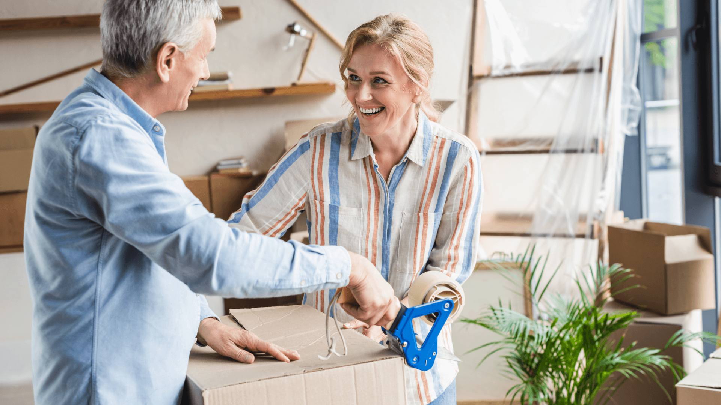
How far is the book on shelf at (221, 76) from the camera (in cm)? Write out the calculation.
Edges: (209, 77), (232, 75)
Physical size: about 13.5 cm
Apparent size = sqrt((232 - 209)^2 + (77 - 75)^2) = 23 px
Focal length: about 520 px
Depth = focal length * physical size / apparent size = 520 * 13.5 / 23 = 305.2 cm
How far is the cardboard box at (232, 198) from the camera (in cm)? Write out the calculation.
Edges: (209, 176), (266, 175)
Physical size: about 33.1 cm
Apparent size = sqrt((266 - 209)^2 + (176 - 175)^2) = 57 px
Depth = focal length * physical size / apparent size = 520 * 33.1 / 57 = 302.0 cm
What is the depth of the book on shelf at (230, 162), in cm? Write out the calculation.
Edges: (218, 162), (246, 162)
Physical size: about 16.9 cm
Apparent size = 246 - 218 = 28 px
Depth = focal length * physical size / apparent size = 520 * 16.9 / 28 = 313.9 cm
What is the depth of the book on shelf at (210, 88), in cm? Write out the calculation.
Edges: (193, 89), (232, 86)
Physical size: about 22.9 cm
Apparent size = sqrt((232 - 193)^2 + (89 - 86)^2) = 39 px
Depth = focal length * physical size / apparent size = 520 * 22.9 / 39 = 305.3 cm
